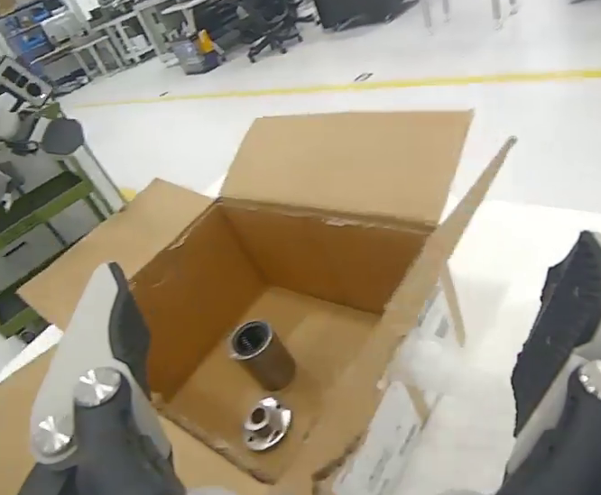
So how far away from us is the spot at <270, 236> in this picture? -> Approximately 533 mm
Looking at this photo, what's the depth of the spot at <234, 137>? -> Approximately 2864 mm
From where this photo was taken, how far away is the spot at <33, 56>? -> Approximately 5128 mm
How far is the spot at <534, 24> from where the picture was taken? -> Approximately 2633 mm
